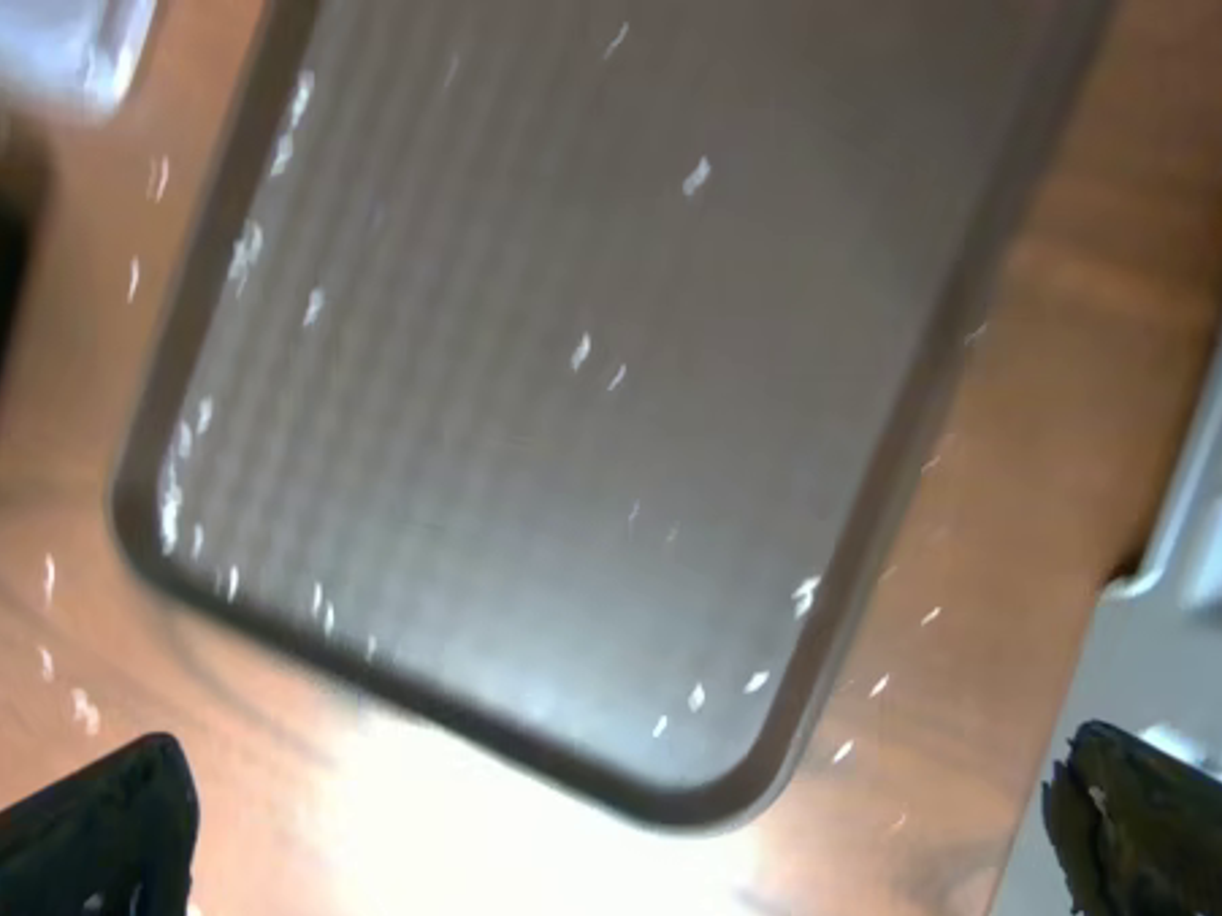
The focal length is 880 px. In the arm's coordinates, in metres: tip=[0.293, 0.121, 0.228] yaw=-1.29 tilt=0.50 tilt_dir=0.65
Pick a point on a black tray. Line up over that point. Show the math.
Black tray: pixel (559, 524)
Spot straight below the gripper: (735, 599)
Gap right in the picture ≈ -0.068 m
Gap up in the picture ≈ 0.027 m
Picture right, in the arm's axes = (cos(yaw), sin(yaw)) = (cos(-1.29), sin(-1.29)) = (0.277, -0.961)
Picture up, in the arm's axes = (-sin(yaw), cos(yaw)) = (0.961, 0.277)
Move = gap right · picture right + gap up · picture up = -0.068 · (0.277, -0.961) + 0.027 · (0.961, 0.277) = (0.007, 0.073) m
New position = tip + move = (0.293, 0.121) + (0.007, 0.073) = (0.300, 0.194) m
Distance to move = √(0.007² + 0.073²) = 0.073 m
Already lined up (within 0.02 m)? 0.073 ≥ 0.02, so no
